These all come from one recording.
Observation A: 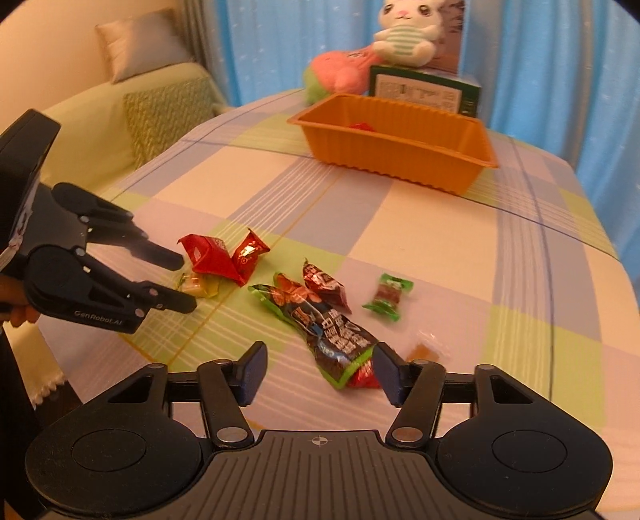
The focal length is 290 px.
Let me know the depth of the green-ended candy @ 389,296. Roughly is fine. Close to 23 centimeters.
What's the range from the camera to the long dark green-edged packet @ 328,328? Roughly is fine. About 21 centimeters from the camera.
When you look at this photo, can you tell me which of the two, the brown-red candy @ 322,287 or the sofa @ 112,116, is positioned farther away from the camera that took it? the sofa
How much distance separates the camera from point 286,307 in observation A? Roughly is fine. 22 centimeters.
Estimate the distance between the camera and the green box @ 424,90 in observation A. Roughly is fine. It's roughly 42 centimeters from the lens.
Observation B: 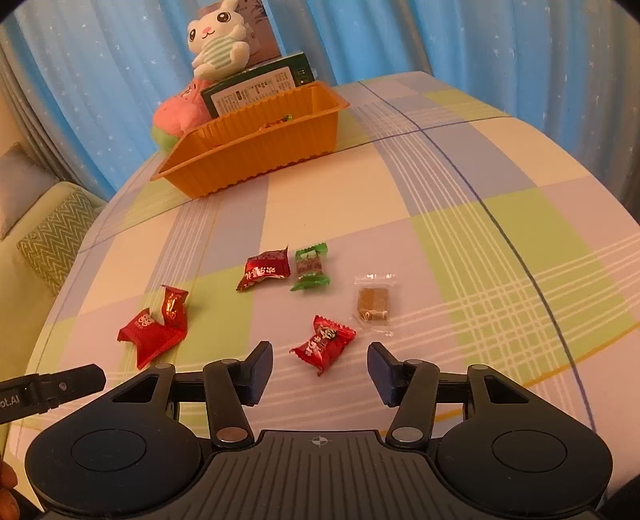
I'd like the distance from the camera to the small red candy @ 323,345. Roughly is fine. I'd estimate 18 centimeters.
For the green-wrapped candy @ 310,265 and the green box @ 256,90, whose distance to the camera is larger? The green box is the more distant one.
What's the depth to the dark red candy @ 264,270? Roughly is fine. Maybe 24 centimeters.
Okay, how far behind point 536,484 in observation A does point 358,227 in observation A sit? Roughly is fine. About 28 centimeters further away.
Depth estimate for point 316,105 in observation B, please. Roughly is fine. 45 centimeters or so.
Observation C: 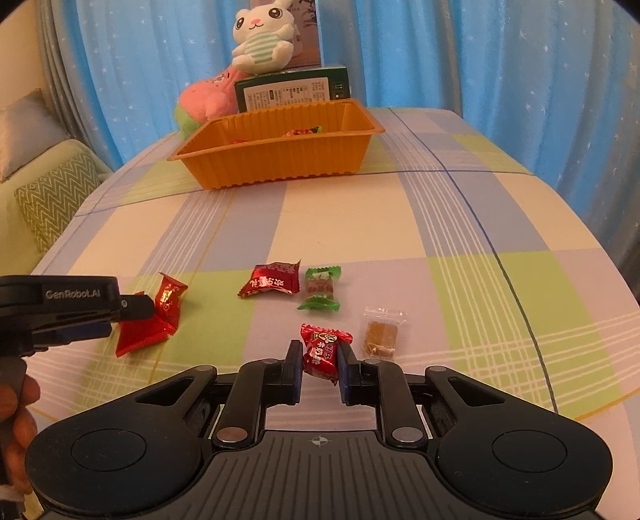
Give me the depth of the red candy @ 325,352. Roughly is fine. 13 centimeters or so.
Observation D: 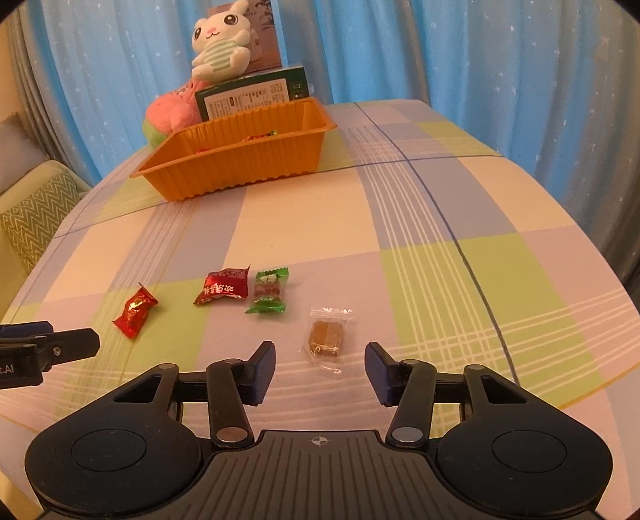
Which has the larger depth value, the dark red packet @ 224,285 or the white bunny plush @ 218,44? That would be the white bunny plush.
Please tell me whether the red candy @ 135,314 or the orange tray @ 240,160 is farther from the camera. The orange tray is farther.
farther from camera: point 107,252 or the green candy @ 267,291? Looks like point 107,252.
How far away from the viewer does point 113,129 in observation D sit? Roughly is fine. That's 93 centimeters.
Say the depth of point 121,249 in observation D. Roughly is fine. Looks like 33 centimeters.
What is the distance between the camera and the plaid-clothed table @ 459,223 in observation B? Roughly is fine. It's 24 centimeters away.
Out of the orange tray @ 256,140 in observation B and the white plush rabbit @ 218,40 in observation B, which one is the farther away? The white plush rabbit is further.
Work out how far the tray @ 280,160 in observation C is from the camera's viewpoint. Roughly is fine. 35 centimeters or so.
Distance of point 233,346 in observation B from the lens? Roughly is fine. 22 centimeters, roughly.
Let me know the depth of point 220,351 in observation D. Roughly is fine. About 21 centimeters from the camera.
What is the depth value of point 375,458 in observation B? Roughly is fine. About 5 centimeters.
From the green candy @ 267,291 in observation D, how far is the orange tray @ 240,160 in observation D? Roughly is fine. Estimated: 20 centimeters.
